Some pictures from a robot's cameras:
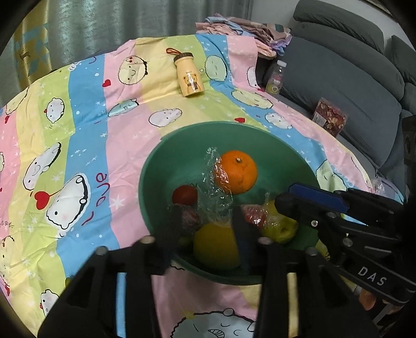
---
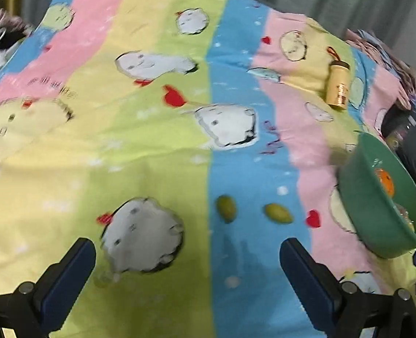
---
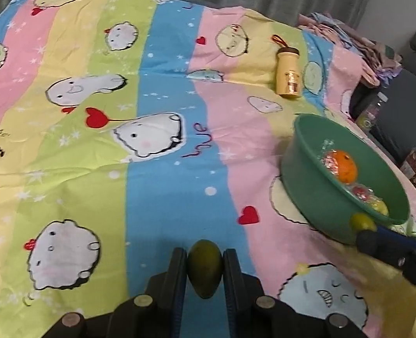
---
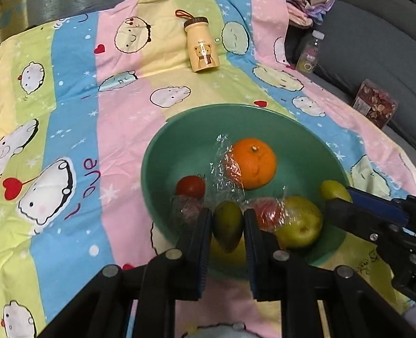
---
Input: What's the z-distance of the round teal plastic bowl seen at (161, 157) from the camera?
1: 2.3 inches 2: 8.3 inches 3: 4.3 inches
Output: 2
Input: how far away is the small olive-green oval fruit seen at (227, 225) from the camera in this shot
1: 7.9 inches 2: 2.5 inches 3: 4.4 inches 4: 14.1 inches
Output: 3
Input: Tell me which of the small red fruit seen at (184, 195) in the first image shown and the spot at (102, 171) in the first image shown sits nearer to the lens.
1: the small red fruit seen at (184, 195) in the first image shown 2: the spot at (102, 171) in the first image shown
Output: 1
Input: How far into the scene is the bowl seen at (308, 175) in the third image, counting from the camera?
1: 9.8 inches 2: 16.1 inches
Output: 1
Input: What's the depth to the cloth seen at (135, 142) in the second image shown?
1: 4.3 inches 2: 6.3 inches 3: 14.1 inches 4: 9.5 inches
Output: 4
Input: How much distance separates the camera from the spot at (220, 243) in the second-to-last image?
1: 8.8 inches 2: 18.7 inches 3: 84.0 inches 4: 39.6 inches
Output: 1
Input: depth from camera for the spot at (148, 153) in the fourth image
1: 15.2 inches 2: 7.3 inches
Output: 2
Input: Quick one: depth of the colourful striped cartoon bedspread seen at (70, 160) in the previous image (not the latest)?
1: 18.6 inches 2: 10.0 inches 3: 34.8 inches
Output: 2
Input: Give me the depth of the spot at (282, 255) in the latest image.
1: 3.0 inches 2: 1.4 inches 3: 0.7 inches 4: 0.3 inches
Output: 1
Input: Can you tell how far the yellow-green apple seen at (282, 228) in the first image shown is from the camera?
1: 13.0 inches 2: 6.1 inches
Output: 2
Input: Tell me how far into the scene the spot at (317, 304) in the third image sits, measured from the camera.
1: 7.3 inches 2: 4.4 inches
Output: 1
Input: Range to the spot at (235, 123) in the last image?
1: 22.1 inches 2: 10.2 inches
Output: 2
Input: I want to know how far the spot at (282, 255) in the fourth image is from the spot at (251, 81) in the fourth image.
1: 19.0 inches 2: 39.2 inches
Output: 1
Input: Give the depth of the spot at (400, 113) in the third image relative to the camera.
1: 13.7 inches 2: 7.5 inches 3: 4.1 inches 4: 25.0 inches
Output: 4
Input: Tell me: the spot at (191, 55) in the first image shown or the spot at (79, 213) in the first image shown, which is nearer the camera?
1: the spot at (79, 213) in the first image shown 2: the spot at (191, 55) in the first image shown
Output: 1
